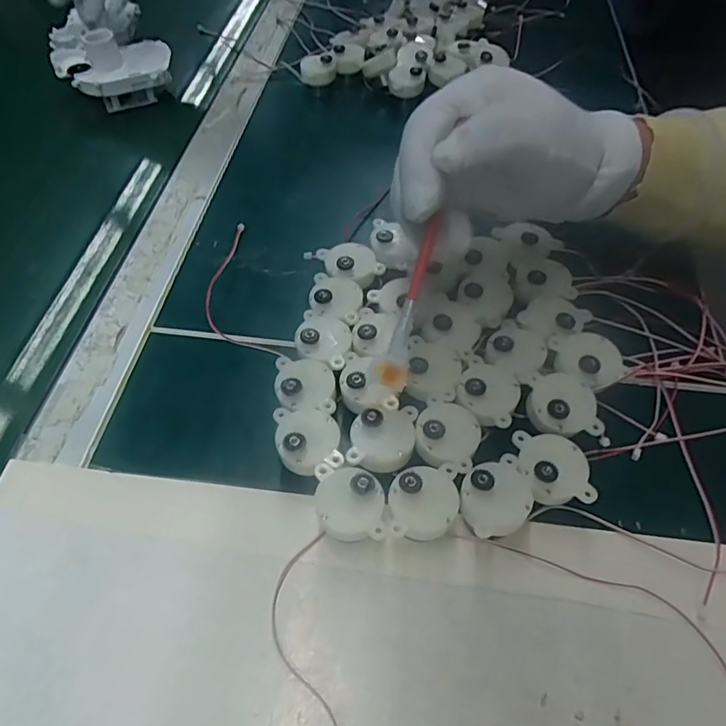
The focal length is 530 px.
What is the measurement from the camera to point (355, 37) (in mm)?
511

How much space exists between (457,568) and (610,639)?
0.228 ft

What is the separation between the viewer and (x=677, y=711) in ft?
0.699

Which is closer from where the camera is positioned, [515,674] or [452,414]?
[515,674]

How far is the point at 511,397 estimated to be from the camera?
0.920 ft

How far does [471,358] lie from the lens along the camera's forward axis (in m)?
0.297

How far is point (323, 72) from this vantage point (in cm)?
48.8

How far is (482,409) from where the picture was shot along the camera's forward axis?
0.276m

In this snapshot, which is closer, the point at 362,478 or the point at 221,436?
the point at 362,478

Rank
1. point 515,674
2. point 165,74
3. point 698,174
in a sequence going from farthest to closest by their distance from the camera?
1. point 165,74
2. point 698,174
3. point 515,674

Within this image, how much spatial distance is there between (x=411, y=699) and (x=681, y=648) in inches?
4.65

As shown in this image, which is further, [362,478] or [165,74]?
[165,74]

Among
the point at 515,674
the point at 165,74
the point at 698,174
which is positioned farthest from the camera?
the point at 165,74

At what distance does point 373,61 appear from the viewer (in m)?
0.499

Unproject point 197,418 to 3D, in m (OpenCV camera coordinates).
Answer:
(-0.094, 0.032, 0.298)

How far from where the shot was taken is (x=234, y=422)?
297 millimetres

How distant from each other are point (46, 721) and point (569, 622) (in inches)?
8.84

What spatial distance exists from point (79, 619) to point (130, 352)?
15.7 centimetres

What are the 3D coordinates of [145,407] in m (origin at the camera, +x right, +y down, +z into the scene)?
(-0.126, 0.026, 0.303)

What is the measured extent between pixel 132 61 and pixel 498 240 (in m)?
0.379

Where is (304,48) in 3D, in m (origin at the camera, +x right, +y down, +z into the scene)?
(-0.060, -0.318, 0.559)

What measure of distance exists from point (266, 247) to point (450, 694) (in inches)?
11.72

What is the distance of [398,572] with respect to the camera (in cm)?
24.8
